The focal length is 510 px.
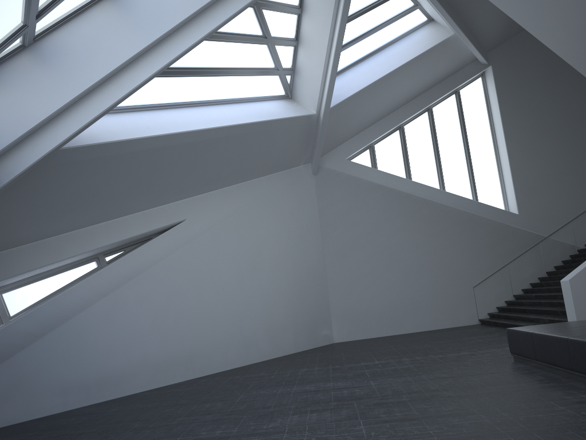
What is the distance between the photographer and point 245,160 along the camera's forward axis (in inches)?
537

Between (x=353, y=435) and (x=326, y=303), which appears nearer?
(x=353, y=435)

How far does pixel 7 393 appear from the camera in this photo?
26.6 ft

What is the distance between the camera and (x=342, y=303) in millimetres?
16622

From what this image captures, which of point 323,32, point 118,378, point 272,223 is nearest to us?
point 118,378

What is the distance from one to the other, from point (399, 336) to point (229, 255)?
664 centimetres

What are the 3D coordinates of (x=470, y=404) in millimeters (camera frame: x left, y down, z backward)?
(-2129, 2211, -6099)

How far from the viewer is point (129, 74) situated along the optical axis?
859 cm

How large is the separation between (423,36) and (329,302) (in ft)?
31.2

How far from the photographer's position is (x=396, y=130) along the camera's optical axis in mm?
18829

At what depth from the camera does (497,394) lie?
646 cm

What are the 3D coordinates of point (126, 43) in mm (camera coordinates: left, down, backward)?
(2776, -2928, -8445)

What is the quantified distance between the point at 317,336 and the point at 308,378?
20.5 feet

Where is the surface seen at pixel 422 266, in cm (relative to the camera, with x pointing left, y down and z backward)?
(-446, 159, -1746)

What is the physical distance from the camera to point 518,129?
19.3 metres

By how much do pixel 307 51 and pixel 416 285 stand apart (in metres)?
8.50

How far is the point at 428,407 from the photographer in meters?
6.19

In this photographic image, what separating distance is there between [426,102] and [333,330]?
8.94m

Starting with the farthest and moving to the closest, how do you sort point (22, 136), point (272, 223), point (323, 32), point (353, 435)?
1. point (272, 223)
2. point (323, 32)
3. point (22, 136)
4. point (353, 435)

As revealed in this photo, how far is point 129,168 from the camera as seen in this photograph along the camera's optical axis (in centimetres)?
1020

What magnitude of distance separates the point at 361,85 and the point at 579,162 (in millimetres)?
9778

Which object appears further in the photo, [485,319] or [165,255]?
[485,319]

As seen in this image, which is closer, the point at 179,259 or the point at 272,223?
the point at 179,259
